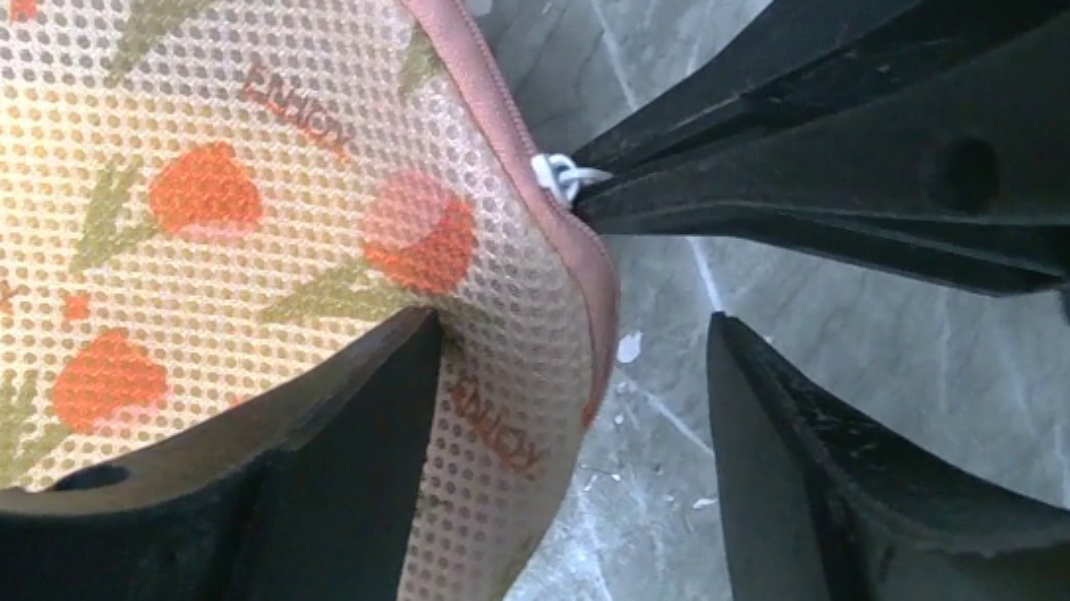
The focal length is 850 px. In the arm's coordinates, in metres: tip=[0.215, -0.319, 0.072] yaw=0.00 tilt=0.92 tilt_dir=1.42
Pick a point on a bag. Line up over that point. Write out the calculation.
Bag: pixel (152, 146)
Where the gripper would land: (571, 329)
Error right in the picture ≈ -0.072 m
Error up in the picture ≈ 0.031 m
Picture right, in the arm's axes = (cos(yaw), sin(yaw)) = (cos(0.00), sin(0.00)) = (1.000, 0.000)
Picture up, in the arm's axes = (-sin(yaw), cos(yaw)) = (0.000, 1.000)
Move = error right × picture right + error up × picture up = -0.072 × (1.000, 0.000) + 0.031 × (0.000, 1.000) = (-0.072, 0.031) m
New position = tip + move = (0.215, -0.319) + (-0.072, 0.031) = (0.143, -0.288) m
Length of the move = √((-0.072)² + 0.031²) = 0.078 m
Lined up before the move (within 0.02 m)? 0.078 ≥ 0.02, so no
